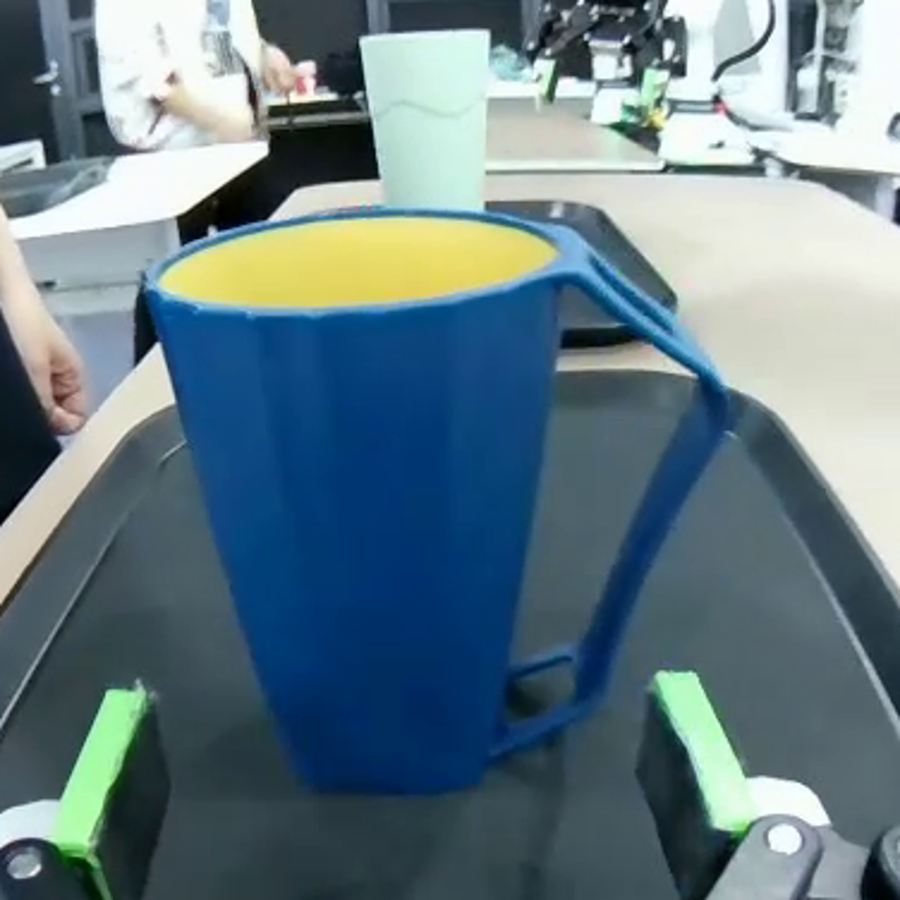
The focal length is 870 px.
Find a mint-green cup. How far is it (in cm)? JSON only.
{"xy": [429, 77], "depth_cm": 51.3}
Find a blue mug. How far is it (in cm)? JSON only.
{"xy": [360, 355], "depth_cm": 12.7}
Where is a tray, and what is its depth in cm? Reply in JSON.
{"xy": [530, 879], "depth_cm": 16.2}
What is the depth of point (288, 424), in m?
0.135
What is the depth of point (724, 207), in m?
0.761
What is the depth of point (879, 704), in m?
0.194
